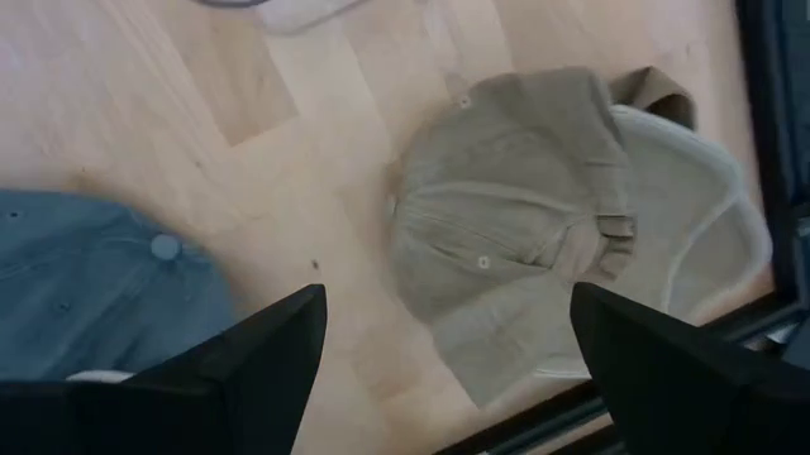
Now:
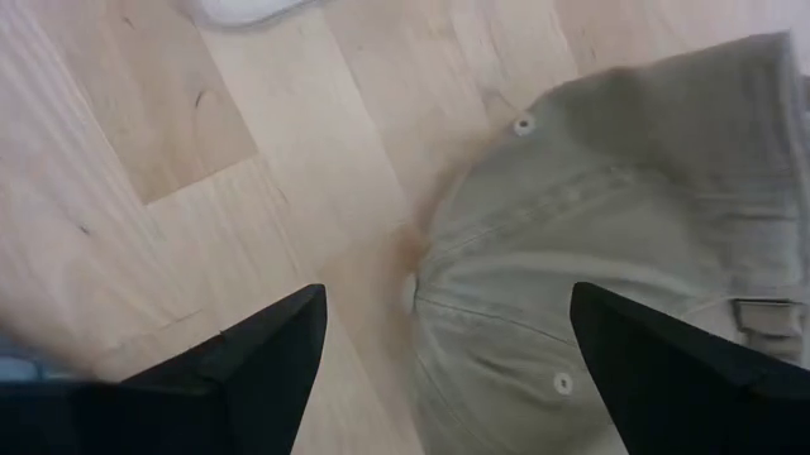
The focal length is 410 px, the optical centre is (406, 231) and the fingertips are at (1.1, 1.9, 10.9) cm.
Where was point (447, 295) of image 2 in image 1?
[416, 207]
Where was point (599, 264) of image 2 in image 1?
[510, 190]
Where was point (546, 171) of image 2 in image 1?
[480, 128]
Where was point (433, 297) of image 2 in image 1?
[407, 208]
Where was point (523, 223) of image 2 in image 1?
[464, 162]
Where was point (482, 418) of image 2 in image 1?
[434, 281]
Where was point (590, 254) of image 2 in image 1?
[507, 183]
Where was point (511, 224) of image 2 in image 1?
[457, 163]
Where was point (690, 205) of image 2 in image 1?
[569, 156]
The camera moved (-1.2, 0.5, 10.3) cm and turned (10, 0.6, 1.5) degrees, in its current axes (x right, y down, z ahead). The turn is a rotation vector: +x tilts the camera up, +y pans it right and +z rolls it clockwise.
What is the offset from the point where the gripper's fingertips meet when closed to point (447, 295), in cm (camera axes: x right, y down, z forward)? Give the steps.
Same point in image 1: (416, 207)
Lens distortion: small
With the camera's turn undone = (416, 207) rotated by (-10, -0.6, -1.5) degrees = (412, 279)
Shift in x = 412 − 447 = -35 px
Pixels from centre = 412 − 406 = 6 px
Depth = (focal length × move right − pixels from centre × move ahead) ÷ shift = (410 × (-1.2) − 6 × 10.3) ÷ (-35) = (-492 − 61.8) ÷ (-35) = -553.8 ÷ (-35) = 15.8 cm
Right of the camera = (x − centre x) × depth ÷ focal length = (447 − 406) × 15.8 ÷ 410 = 1.6 cm
Down from the camera = (y − centre y) × depth ÷ focal length = (295 − 231) × 15.8 ÷ 410 = 2.5 cm
Offset = (right, down, depth) − fingertips = (1.6, 2.5, 15.8) − (1.1, 1.9, 10.9) = (0.5, 0.6, 4.9) cm
Between the fingers? no
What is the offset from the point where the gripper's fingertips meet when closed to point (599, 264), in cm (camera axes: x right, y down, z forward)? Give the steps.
Same point in image 1: (510, 190)
Lens distortion: small
With the camera's turn undone = (510, 190) rotated by (-10, -0.6, -1.5) degrees = (505, 259)
Shift in x = 505 − 599 = -94 px
Pixels from centre = 505 − 406 = 99 px
Depth = (focal length × move right − pixels from centre × move ahead) ÷ shift = (410 × (-1.2) − 99 × 10.3) ÷ (-94) = (-492 − 1019.7) ÷ (-94) = -1511.7 ÷ (-94) = 16.1 cm
Right of the camera = (x − centre x) × depth ÷ focal length = (599 − 406) × 16.1 ÷ 410 = 7.6 cm
Down from the camera = (y − centre y) × depth ÷ focal length = (264 − 231) × 16.1 ÷ 410 = 1.3 cm
Offset = (right, down, depth) − fingertips = (7.6, 1.3, 16.1) − (1.1, 1.9, 10.9) = (6.5, -0.6, 5.2) cm
Between the fingers? no
